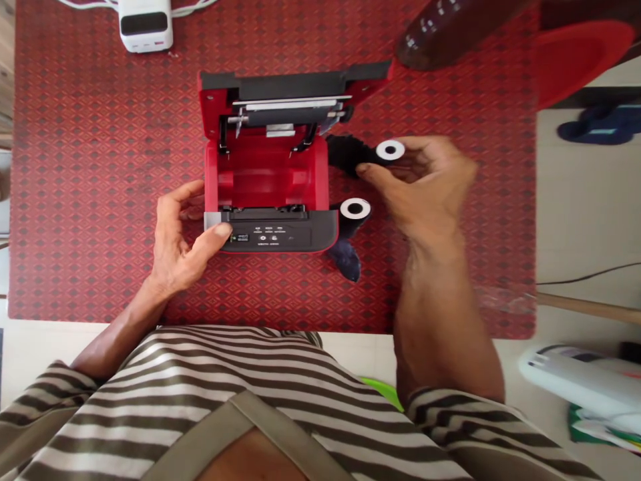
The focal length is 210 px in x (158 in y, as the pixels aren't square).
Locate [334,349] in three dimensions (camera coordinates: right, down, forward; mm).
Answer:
(78, 930, 1638)

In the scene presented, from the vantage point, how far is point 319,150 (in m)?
0.24

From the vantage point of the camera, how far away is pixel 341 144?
1.110 ft

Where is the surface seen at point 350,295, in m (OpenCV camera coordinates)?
(0.036, 0.099, 0.360)

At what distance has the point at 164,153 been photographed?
0.24m

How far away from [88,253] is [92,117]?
0.27m

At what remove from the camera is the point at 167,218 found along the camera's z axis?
17.1 centimetres

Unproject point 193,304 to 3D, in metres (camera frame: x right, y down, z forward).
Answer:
(-0.158, 0.122, 0.263)

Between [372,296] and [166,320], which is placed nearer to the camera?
[166,320]

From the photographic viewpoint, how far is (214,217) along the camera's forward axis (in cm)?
18.3

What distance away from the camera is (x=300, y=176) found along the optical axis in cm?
24.6

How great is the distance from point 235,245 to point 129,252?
17.8cm

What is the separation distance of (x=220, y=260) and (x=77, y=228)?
22.2 centimetres

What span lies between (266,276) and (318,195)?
0.513ft

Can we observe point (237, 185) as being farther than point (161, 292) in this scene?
Yes

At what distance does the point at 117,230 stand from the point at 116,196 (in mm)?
66

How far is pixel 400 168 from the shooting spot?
361 mm

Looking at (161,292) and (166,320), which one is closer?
(161,292)

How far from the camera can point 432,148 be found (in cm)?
30.9

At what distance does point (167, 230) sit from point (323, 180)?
0.545 feet

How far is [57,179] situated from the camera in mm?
175
